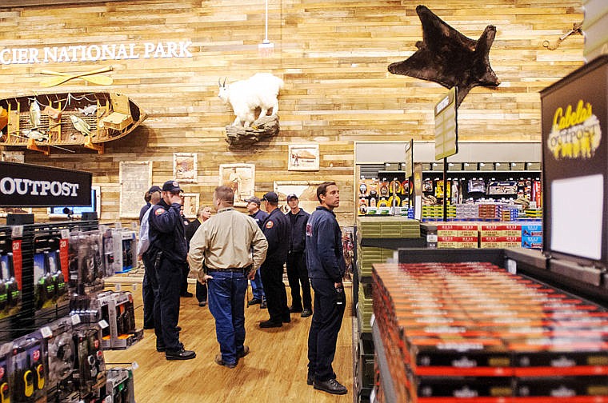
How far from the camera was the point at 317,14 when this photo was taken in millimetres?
8602

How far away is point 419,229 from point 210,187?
6.37 metres

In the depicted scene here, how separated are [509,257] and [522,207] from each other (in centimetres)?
561

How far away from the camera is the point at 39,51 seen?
30.2 feet

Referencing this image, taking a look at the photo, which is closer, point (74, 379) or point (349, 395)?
point (74, 379)

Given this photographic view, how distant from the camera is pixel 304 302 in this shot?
624 cm

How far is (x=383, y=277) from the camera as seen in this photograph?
1226 mm

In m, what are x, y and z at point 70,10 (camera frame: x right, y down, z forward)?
(-4.78, -3.91, 9.15)

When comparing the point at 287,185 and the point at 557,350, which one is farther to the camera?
the point at 287,185

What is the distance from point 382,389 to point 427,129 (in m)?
7.72

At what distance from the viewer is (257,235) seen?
176 inches

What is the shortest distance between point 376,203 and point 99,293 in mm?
5909

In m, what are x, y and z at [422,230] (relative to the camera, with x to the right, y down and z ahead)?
(0.77, 0.19, 2.88)

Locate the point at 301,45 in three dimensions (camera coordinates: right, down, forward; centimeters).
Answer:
(-5, -300, 857)

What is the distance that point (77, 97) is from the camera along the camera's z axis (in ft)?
28.8

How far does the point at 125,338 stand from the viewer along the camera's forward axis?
2.70m

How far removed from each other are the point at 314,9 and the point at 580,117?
8416 millimetres

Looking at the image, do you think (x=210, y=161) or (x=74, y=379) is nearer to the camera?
(x=74, y=379)

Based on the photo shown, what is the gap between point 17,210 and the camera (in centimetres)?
789

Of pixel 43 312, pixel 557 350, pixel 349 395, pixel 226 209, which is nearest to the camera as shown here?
pixel 557 350

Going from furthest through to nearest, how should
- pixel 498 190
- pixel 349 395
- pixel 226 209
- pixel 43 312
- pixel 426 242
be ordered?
pixel 498 190
pixel 226 209
pixel 349 395
pixel 426 242
pixel 43 312

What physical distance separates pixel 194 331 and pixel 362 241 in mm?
3312

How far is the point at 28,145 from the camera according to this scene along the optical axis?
8.61 m
